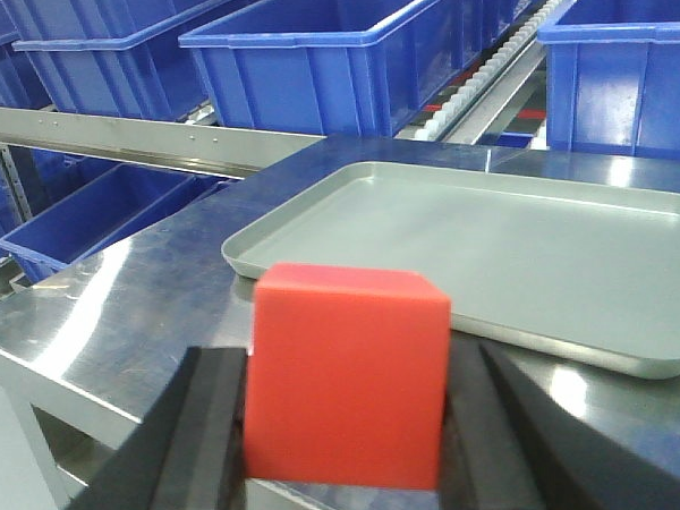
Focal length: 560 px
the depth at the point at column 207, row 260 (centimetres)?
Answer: About 47.3 centimetres
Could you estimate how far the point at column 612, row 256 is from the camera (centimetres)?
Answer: About 40.7 centimetres
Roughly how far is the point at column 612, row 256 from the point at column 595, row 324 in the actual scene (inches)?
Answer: About 3.4 inches
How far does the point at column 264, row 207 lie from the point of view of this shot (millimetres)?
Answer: About 560 millimetres
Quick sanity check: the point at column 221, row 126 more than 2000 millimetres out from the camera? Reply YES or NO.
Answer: NO
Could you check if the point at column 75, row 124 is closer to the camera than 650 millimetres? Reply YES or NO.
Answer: NO
